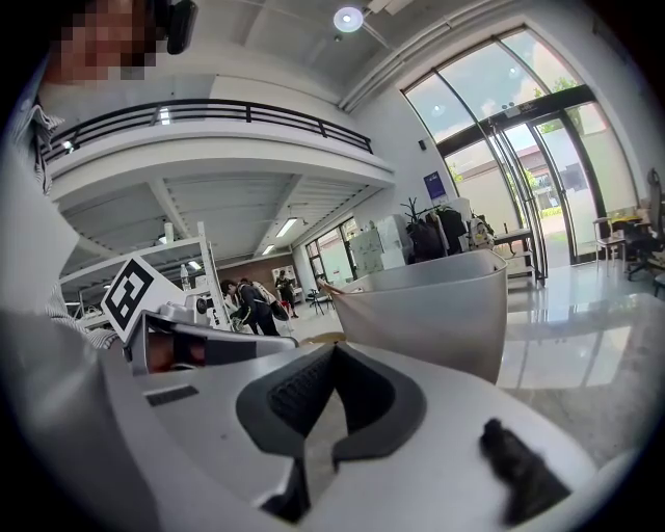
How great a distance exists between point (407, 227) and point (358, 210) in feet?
6.260

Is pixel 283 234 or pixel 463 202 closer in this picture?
pixel 463 202

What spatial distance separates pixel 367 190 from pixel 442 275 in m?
3.707

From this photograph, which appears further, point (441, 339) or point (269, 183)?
point (269, 183)

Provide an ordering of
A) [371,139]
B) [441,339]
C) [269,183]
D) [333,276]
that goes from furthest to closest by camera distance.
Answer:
[333,276] → [371,139] → [269,183] → [441,339]

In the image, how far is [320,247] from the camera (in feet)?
17.798

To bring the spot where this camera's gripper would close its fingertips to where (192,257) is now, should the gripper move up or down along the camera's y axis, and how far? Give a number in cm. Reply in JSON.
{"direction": "up", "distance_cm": 14.7}

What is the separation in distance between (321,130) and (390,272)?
3103 mm

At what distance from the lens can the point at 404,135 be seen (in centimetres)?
255.8

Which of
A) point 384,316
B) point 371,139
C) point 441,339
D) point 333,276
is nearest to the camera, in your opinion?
point 441,339

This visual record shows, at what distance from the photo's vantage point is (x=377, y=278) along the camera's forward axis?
535 millimetres

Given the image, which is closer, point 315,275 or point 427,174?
point 427,174

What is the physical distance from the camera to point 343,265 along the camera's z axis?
5.032 metres

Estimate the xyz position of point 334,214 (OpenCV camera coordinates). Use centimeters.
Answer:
(-4.5, -153.1, 460.0)

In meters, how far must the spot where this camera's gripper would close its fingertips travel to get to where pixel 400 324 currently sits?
0.209

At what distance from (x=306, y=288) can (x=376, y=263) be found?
9.450 ft

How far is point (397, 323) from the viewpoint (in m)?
0.269

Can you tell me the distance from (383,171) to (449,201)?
1.405m

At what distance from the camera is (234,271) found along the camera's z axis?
16.681 feet

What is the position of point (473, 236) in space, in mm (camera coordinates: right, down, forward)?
(2097, -441, 1919)

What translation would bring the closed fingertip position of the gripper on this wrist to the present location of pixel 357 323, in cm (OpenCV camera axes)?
(5.7, 7.8, 23.0)

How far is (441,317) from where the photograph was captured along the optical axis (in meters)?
0.215

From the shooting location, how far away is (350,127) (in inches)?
122.26

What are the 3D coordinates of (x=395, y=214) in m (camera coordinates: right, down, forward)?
(1.187, -1.008, 2.927)

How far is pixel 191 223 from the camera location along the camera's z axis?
8.165ft

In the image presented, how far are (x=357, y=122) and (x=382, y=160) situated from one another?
1737mm

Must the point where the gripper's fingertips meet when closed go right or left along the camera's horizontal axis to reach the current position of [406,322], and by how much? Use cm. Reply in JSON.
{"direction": "right", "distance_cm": 13.3}
